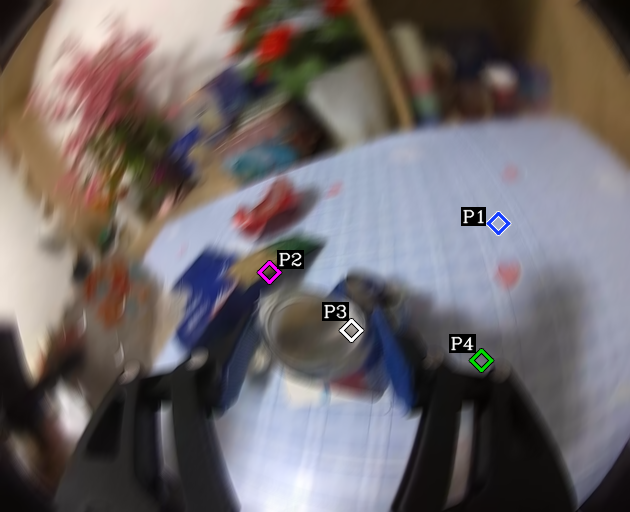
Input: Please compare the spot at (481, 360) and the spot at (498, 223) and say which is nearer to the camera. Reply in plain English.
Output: Should be the spot at (481, 360).
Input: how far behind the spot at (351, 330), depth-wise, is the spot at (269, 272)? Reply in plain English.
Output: About 12.8 centimetres.
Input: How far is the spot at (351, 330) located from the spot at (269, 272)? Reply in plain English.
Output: Looks like 14.4 centimetres.
